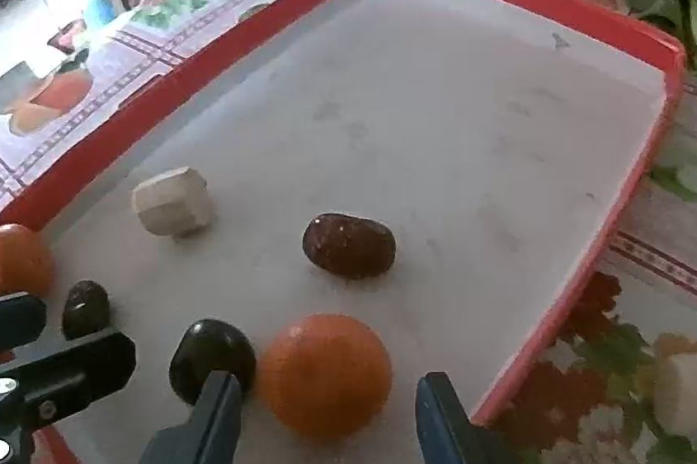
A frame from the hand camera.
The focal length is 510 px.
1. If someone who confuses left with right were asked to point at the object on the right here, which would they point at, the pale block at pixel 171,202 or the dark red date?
The pale block
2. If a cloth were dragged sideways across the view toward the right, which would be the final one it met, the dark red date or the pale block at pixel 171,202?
The dark red date
